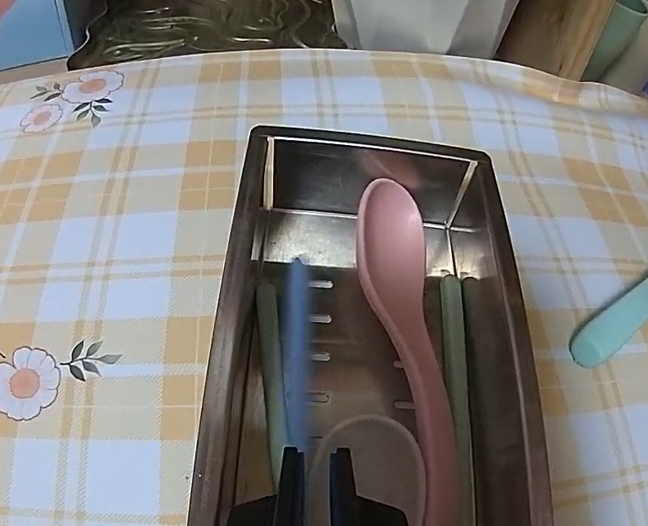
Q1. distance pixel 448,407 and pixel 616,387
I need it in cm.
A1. 8.9 centimeters

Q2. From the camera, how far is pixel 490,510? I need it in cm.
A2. 13.7 centimeters

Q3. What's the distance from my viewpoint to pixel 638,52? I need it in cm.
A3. 33.9 centimeters

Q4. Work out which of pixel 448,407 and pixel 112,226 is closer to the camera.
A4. pixel 448,407

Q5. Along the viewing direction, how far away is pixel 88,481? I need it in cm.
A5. 14.3 centimeters

